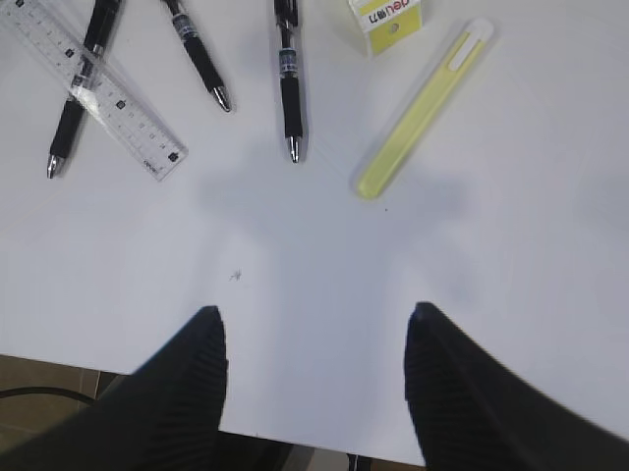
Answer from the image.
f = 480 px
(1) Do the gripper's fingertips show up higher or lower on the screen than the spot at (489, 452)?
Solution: higher
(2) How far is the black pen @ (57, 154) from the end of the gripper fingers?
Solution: 27.8 centimetres
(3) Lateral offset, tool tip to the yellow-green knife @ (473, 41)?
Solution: 10.0 centimetres to the right
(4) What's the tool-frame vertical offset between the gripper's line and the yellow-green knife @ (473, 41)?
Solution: 4.9 centimetres up
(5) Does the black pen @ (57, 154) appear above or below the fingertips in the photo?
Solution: above
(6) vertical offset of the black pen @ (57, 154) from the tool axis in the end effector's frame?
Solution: 2.4 centimetres down
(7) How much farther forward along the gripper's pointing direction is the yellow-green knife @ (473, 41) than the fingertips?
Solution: 20.4 centimetres
